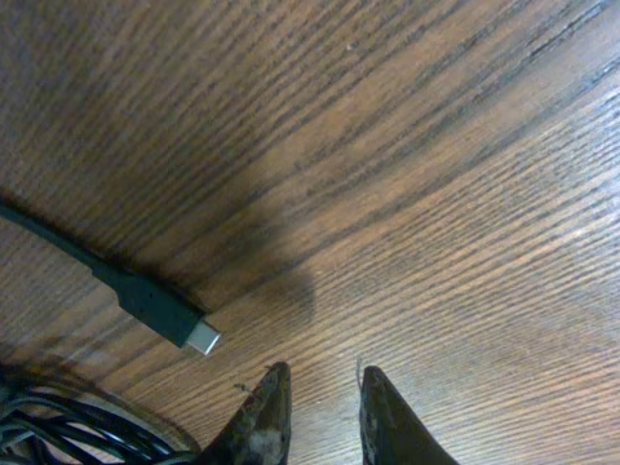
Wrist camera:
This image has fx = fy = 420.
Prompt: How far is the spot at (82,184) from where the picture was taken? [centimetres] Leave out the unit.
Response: 11.8

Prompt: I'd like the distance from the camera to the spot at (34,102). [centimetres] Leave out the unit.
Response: 10.8

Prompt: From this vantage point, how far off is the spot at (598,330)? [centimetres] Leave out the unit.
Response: 10.1

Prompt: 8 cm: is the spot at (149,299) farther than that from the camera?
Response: Yes

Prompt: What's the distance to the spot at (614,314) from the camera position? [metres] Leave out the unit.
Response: 0.098

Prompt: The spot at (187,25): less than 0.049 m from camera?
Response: No

